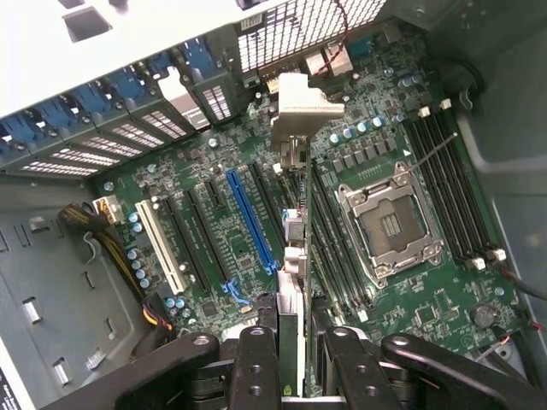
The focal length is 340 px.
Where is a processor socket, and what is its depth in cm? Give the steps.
Pixel: (390, 221)
Opposite edges: (374, 183), (407, 267)
Size in pixels = sqrt((407 - 374)^2 + (267 - 183)^2) = 90 px
True size: about 8.3 cm
Distance = focal length * true size / size in pixels = 340 * 8.3 / 90 = 31.4 cm
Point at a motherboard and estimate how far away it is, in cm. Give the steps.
Pixel: (405, 254)
Opposite edges: (167, 312), (472, 169)
Size in pixels = sqrt((472 - 167)^2 + (312 - 169)^2) = 337 px
True size: about 30.6 cm
Distance = focal length * true size / size in pixels = 340 * 30.6 / 337 = 30.9 cm
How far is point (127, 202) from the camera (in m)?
0.298
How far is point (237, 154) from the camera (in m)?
0.300
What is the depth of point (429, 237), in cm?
30.6
